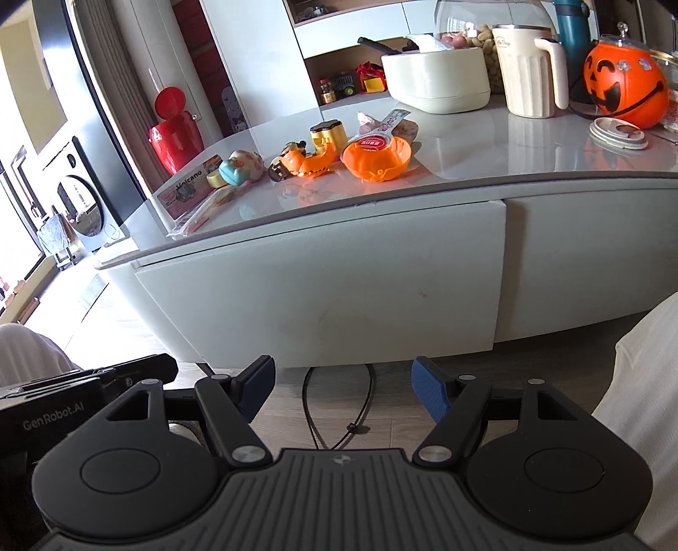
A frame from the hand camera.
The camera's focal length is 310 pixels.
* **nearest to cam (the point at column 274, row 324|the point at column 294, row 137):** The point at column 274, row 324
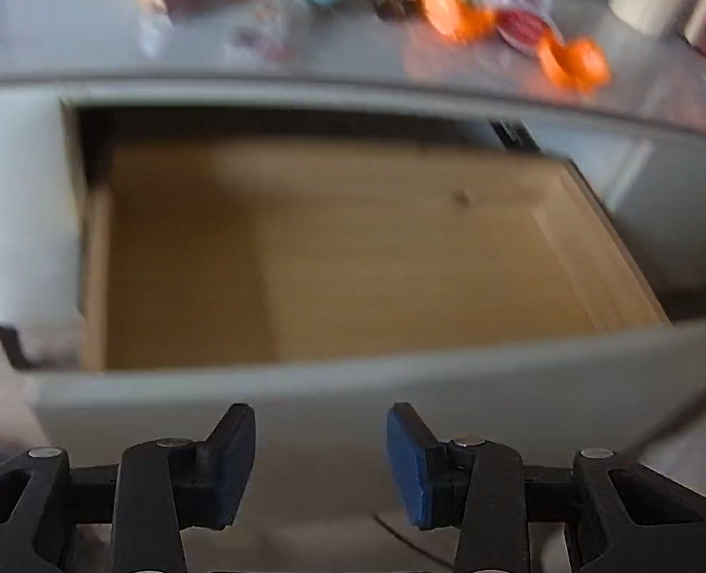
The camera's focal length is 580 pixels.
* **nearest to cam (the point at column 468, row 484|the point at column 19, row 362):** The point at column 468, row 484
